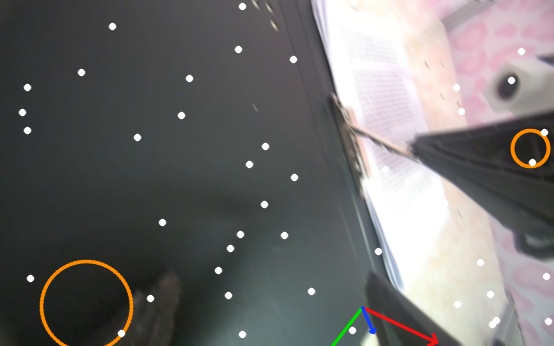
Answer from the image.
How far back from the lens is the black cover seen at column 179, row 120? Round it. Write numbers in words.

Eleven centimetres.

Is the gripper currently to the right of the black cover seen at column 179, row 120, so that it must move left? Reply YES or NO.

YES.

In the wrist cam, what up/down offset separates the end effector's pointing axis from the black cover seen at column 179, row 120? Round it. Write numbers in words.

Up six centimetres.

